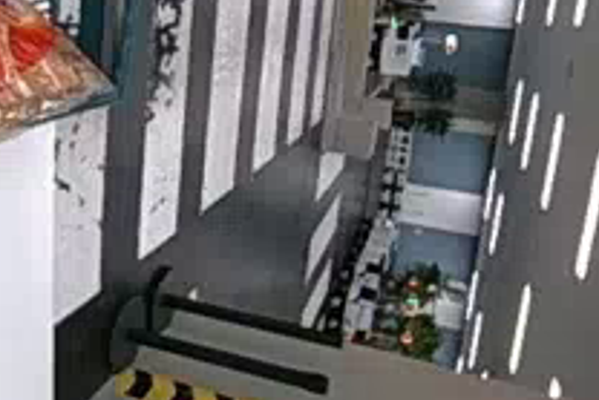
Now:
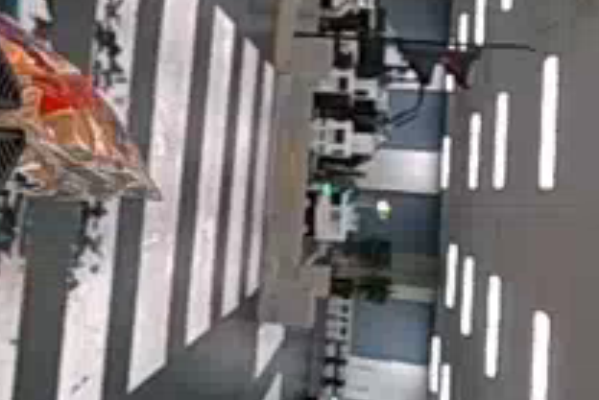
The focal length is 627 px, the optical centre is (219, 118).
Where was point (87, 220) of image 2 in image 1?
[161, 57]
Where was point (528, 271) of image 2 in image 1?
[596, 110]
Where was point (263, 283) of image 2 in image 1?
[326, 115]
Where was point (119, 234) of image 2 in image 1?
[190, 70]
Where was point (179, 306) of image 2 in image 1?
[247, 136]
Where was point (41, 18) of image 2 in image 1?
out of view
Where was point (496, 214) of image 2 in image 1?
[571, 51]
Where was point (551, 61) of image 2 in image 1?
out of view
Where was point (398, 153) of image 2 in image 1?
out of view
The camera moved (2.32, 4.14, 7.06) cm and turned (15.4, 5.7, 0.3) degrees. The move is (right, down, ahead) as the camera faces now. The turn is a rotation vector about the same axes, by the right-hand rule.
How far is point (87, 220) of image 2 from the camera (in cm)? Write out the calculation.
Match in image 1: (161, 57)
Lens distortion: small
Without the rotation = (161, 57) rotated by (-15.4, -5.7, -0.3) degrees = (96, 228)
Parallax in x = 96 − 87 = 9 px, too small to triangulate
Depth by eye ≈ 253.5 cm
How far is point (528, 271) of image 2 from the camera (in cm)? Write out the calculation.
Match in image 1: (596, 110)
Lens distortion: small
Without the rotation = (596, 110) rotated by (-15.4, -5.7, -0.3) degrees = (526, 276)
Parallax in y = 276 − 271 = 5 px, too small to triangulate
Depth by eye ≈ 630.6 cm
